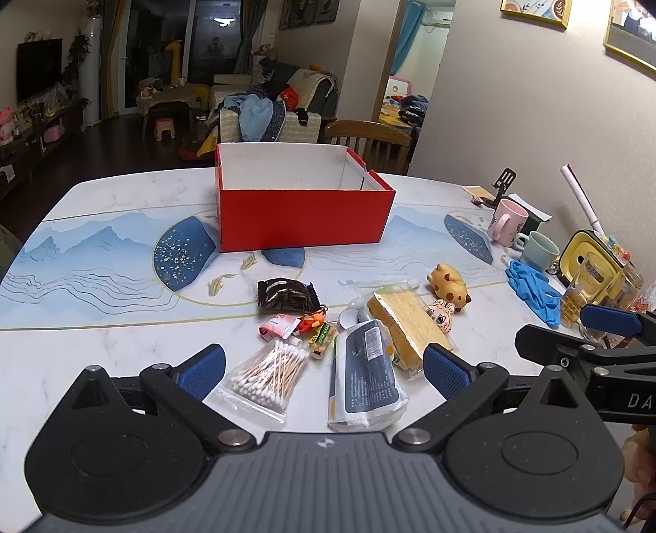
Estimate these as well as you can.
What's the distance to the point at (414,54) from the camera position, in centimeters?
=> 393.5 cm
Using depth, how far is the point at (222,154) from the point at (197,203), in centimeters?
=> 11.5 cm
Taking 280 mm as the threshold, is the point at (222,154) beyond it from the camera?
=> yes
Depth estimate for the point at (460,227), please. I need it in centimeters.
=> 67.4 cm
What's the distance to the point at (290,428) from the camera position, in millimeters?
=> 275 mm
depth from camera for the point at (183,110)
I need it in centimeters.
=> 291.0 cm
